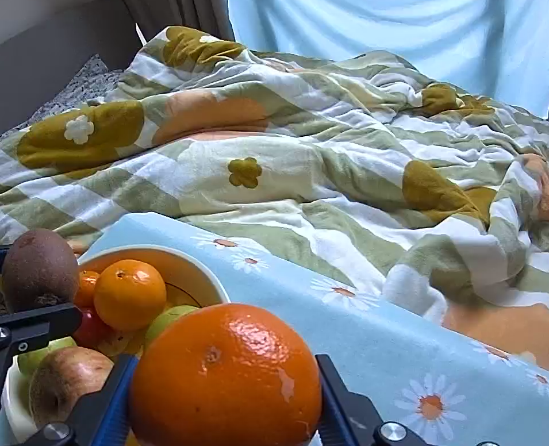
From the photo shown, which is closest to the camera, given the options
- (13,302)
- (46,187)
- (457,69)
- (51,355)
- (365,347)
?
(13,302)

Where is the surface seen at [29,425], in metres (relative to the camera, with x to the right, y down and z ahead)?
(-0.177, 0.146, 0.181)

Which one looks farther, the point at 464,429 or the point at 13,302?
the point at 464,429

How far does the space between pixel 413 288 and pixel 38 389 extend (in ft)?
1.297

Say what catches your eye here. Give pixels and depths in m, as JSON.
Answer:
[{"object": "bed", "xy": [306, 158], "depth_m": 0.655}, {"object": "smaller orange", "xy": [130, 295], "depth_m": 0.236}]

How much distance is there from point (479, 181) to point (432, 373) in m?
0.560

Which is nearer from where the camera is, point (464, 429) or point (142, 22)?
point (464, 429)

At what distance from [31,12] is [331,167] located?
4.073 ft

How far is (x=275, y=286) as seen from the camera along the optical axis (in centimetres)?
29.2

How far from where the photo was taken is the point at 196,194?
65.6 cm

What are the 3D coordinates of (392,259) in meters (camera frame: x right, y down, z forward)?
(0.183, 0.051, 0.520)

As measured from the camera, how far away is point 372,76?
3.186 feet

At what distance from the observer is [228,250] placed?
0.336m

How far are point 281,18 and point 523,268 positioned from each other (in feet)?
4.141

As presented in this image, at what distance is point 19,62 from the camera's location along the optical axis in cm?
89.7

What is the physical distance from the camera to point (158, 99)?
0.756 metres

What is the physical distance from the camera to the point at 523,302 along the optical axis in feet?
1.450

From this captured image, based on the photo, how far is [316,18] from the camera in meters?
1.233
